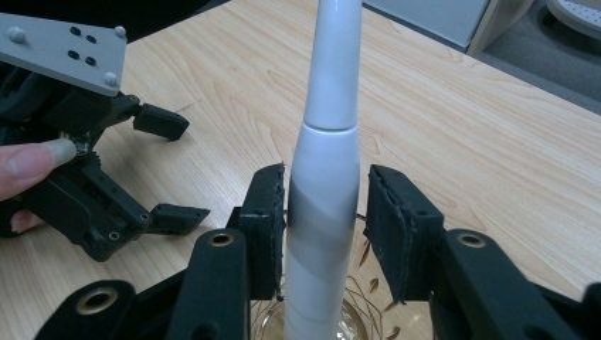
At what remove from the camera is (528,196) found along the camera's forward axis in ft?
0.79

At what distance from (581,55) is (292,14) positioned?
153.4cm

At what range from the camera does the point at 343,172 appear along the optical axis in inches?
3.39

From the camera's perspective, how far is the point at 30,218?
19.7 cm

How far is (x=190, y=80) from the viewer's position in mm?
331

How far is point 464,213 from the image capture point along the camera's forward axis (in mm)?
233

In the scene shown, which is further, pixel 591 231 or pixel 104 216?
pixel 591 231

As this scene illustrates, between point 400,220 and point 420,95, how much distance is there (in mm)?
269

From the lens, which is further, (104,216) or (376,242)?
(104,216)

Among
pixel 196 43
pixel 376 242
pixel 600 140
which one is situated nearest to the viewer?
pixel 376 242

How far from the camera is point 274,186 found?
3.49 inches

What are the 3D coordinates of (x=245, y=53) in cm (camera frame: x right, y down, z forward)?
(-6.3, -13.5, 35.7)

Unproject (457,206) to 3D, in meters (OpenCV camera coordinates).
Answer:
(0.121, 0.028, 0.237)

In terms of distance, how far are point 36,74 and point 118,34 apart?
0.05 meters

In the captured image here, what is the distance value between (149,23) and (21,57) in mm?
1421

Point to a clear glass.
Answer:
(369, 319)

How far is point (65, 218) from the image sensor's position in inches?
6.48

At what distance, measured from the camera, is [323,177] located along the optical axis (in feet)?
0.28
